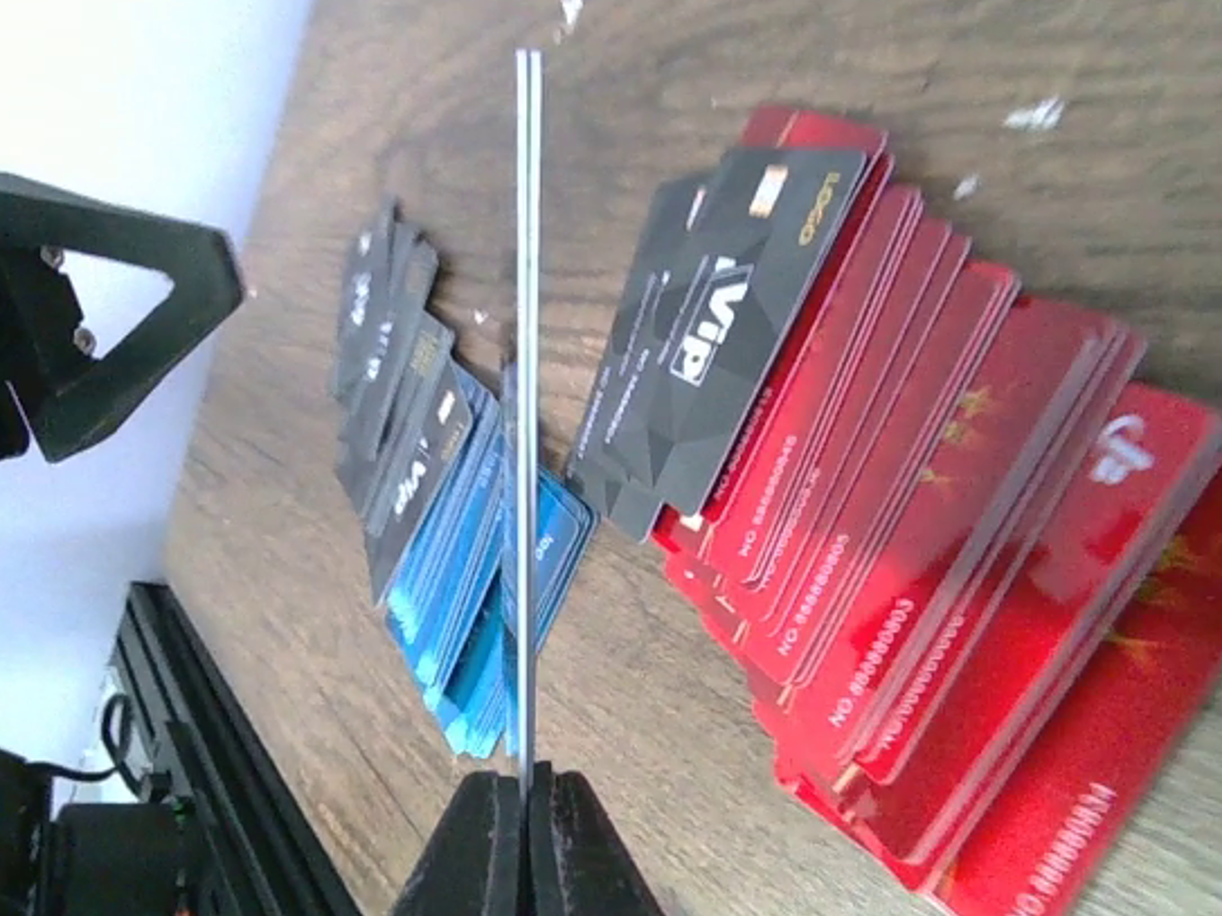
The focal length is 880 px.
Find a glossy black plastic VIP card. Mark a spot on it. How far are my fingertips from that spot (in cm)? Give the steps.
Where the fingertips would meet: at (523, 823), depth ≈ 9.5 cm
Glossy black plastic VIP card: at (750, 257), depth ≈ 20.4 cm
Forward = object depth - fingertip depth = 20.4 - 9.5 = 10.9 cm
Right of the fingertips ≈ 5.5 cm
Down from the fingertips ≈ -9.2 cm
Straight-line distance = sqrt(forward^2 + right^2 + down^2) = sqrt(10.9^2 + 5.5^2 + (-9.2)^2) = 15.3 cm
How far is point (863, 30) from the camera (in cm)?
20.3
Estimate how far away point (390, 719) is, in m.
0.321
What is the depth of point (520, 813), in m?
0.083
